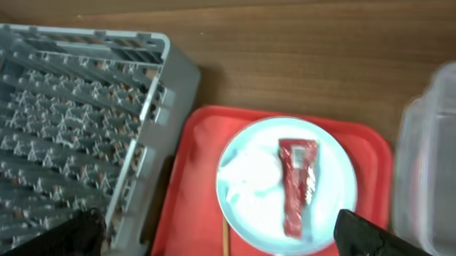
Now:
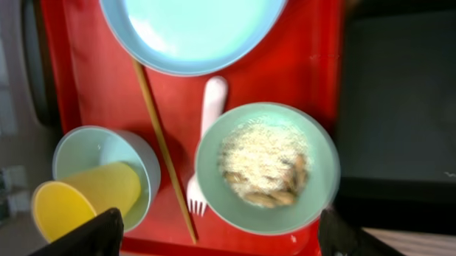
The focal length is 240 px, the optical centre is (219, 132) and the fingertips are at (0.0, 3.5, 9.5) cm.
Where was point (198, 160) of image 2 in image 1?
out of view
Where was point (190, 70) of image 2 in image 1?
[262, 245]
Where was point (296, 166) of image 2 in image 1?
out of view
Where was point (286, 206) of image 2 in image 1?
out of view
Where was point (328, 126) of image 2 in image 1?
out of view
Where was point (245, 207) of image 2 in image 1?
out of view
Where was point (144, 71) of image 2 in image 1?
[228, 231]
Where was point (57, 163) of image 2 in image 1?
out of view
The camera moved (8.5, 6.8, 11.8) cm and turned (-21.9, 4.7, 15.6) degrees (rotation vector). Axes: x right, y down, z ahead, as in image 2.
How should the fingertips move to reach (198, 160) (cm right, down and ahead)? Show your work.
Match in image 1: out of view, so can't triangulate
Depth: about 23.3 cm
Right of the camera = (x - centre x) * depth / focal length = (198 - 219) * 23.3 / 240 = -2.0 cm
Down from the camera = (y - centre y) * depth / focal length = (160 - 132) * 23.3 / 240 = 2.7 cm
Offset = (right, down, depth) - fingertips = (-2.0, 2.7, 23.3) - (0.0, 3.5, 9.5) = (-2.0, -0.8, 13.8) cm
Between the fingers? no
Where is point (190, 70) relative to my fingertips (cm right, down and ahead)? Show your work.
Match in image 1: (262, 245)
Lens distortion: small
With the camera's turn undone = (262, 245) rotated by (21.9, -4.7, -15.6) degrees = (253, 135)
Shift in y = 135 - 70 = 65 px
Pixels from centre = 135 - 132 = 3 px
Depth = (focal length * move down - pixels from centre * move ahead) / shift = (240 * 6.8 - 3 * 11.8) / 65 = (1632 - 35.4) / 65 = 1596.6 / 65 = 24.6 cm
Right of the camera = (x - centre x) * depth / focal length = (190 - 219) * 24.6 / 240 = -3.0 cm
Down from the camera = (y - centre y) * depth / focal length = (70 - 132) * 24.6 / 240 = -6.4 cm
Offset = (right, down, depth) - fingertips = (-3.0, -6.4, 24.6) - (0.0, 3.5, 9.5) = (-3.0, -9.9, 15.1) cm
Between the fingers? no
